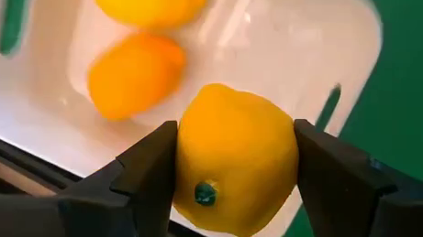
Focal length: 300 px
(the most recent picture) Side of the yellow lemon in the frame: left.
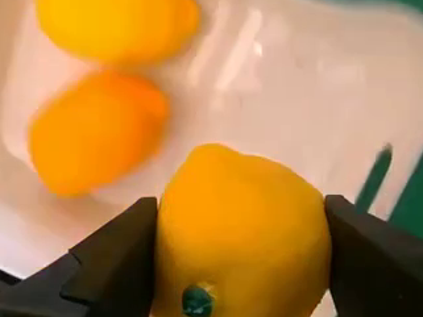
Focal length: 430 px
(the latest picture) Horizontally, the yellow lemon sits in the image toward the left.
